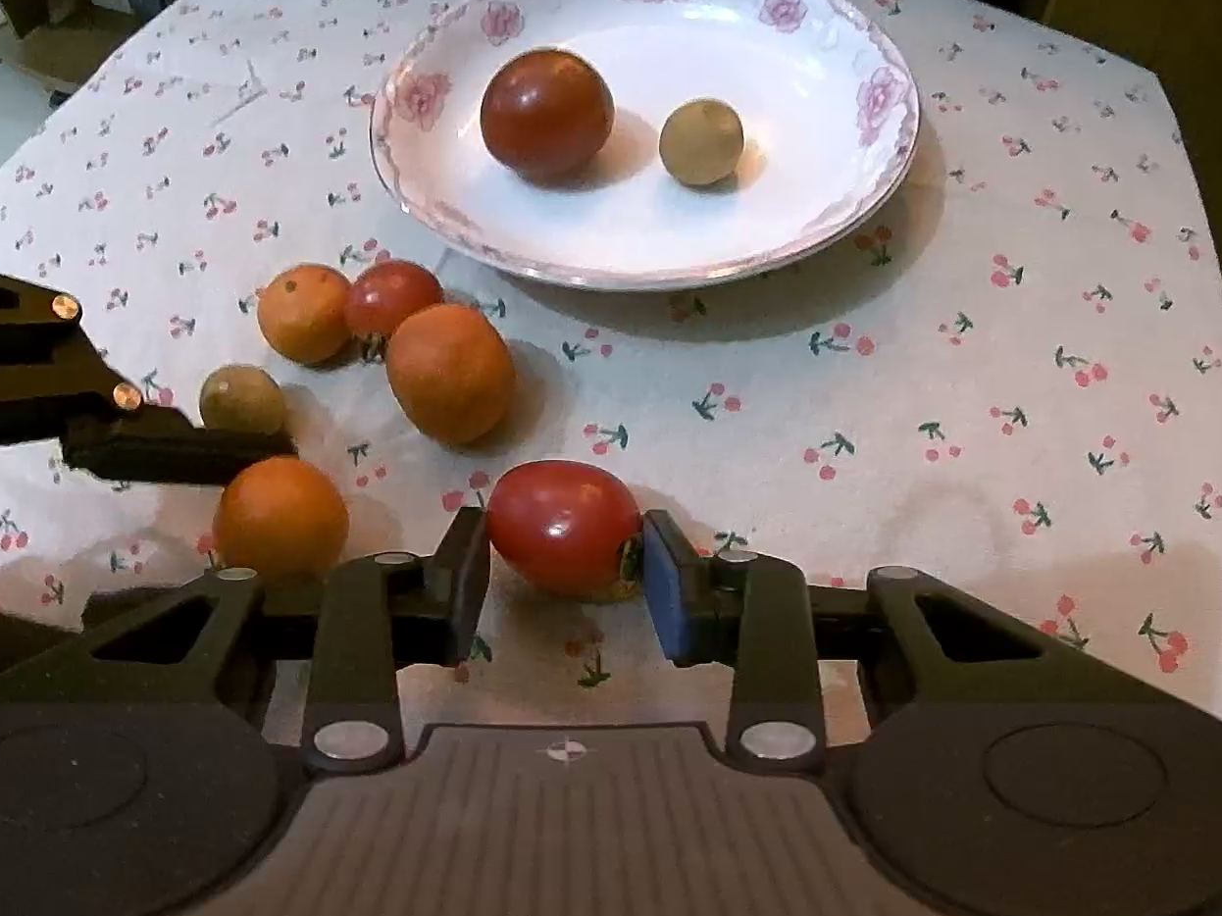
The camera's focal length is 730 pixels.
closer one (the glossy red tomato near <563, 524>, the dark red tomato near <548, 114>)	the glossy red tomato
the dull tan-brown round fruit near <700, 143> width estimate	27 millimeters
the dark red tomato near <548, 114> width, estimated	43 millimeters
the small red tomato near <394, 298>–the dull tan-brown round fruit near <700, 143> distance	103 millimeters
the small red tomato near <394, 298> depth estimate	198 millimeters
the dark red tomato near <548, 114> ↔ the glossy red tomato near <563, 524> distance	131 millimeters
